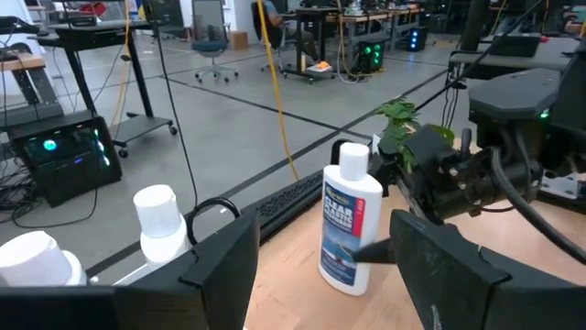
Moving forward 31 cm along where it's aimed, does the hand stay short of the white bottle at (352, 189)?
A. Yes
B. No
B
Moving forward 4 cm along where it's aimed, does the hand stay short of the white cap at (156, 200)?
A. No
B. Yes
B
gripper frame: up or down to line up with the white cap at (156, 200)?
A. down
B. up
A
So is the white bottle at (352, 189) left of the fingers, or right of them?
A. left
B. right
B
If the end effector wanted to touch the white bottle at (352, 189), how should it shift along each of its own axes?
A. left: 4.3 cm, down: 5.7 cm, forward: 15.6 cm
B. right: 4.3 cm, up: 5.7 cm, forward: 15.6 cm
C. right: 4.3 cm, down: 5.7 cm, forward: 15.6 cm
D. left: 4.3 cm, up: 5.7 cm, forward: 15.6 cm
C
